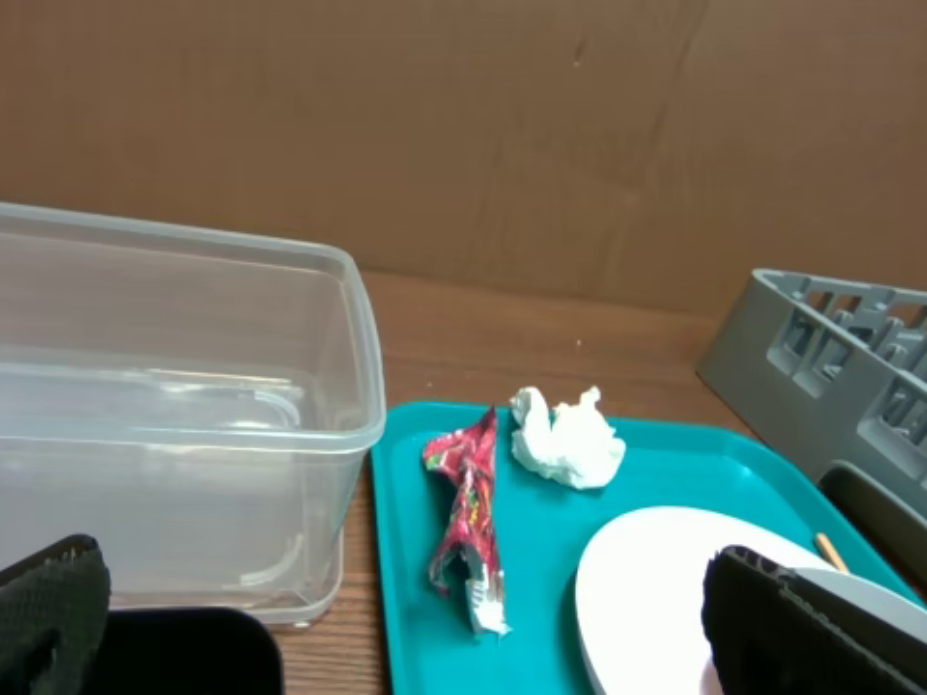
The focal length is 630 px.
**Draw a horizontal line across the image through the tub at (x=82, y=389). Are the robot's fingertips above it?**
No.

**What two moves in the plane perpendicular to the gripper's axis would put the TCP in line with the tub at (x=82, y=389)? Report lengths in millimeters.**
Left by 195 millimeters / down by 114 millimeters.

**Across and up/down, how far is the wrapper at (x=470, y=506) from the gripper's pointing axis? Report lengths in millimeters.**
Right by 29 millimeters / down by 125 millimeters.

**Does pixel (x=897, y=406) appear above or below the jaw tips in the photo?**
Above.

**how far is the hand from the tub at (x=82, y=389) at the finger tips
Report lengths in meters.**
0.34 meters.

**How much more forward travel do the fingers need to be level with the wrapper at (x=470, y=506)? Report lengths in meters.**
0.16 meters.

